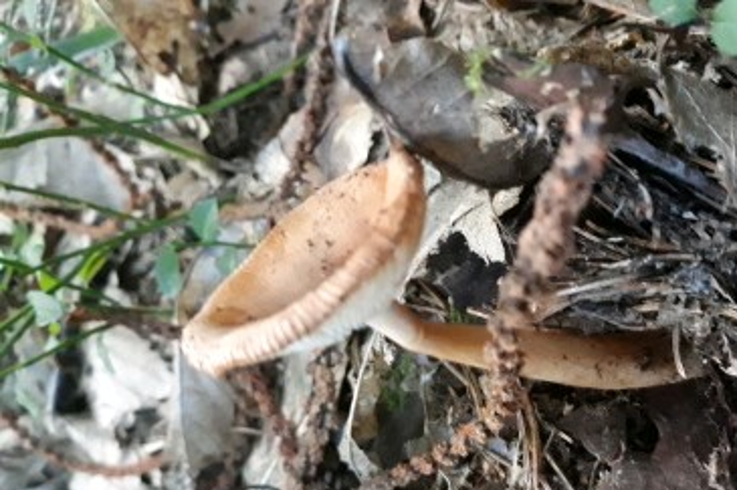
How long is the mushroom stem in reality (meters)? Roughly is fine.
0.06 m end to end.
Seen from the camera, which is farther off, the twig at (513, 299) or the mushroom stem?
It's the mushroom stem.
Before the grasp: does the mushroom stem fit within a 0.021 m grip aperture?
Yep
